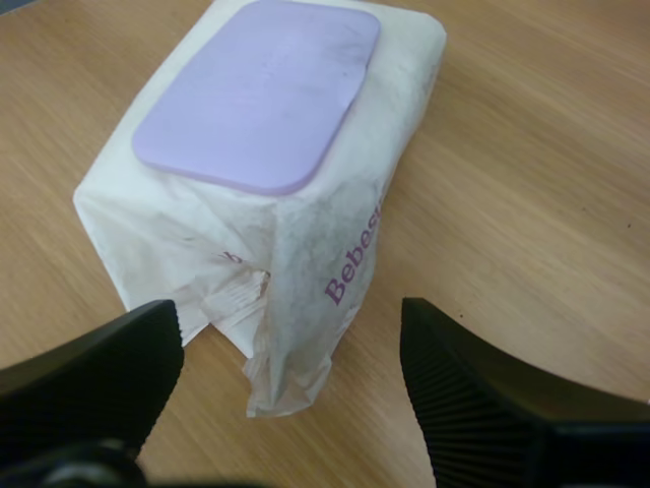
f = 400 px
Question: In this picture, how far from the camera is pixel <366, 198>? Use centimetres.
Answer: roughly 13.7 centimetres

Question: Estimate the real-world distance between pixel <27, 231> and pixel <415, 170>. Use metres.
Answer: roughly 0.209 metres

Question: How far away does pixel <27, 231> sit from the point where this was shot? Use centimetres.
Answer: roughly 19.9 centimetres

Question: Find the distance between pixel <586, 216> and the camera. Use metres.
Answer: roughly 0.221 metres

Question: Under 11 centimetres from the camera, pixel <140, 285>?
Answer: no

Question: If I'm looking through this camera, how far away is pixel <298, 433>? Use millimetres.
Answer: roughly 163 millimetres

